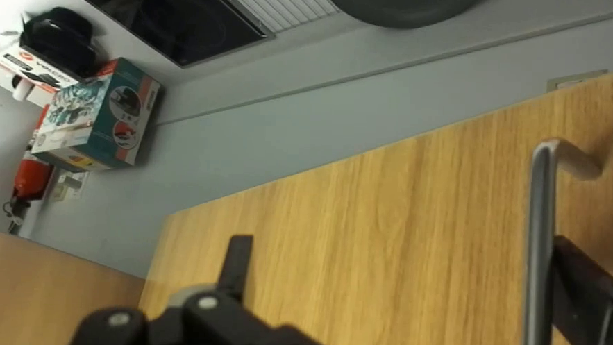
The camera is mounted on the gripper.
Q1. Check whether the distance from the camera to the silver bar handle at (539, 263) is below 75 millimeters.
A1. No

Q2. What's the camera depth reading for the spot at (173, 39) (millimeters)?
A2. 1158 millimeters

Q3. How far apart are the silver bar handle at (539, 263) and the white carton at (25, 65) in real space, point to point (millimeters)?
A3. 1421 millimeters

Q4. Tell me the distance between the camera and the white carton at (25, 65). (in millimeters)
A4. 1293 millimeters

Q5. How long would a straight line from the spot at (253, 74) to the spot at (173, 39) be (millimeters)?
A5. 198 millimeters

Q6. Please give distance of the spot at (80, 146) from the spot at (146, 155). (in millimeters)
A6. 174 millimeters

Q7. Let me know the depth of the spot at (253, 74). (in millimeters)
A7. 1170 millimeters

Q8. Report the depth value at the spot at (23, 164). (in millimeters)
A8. 1563 millimeters

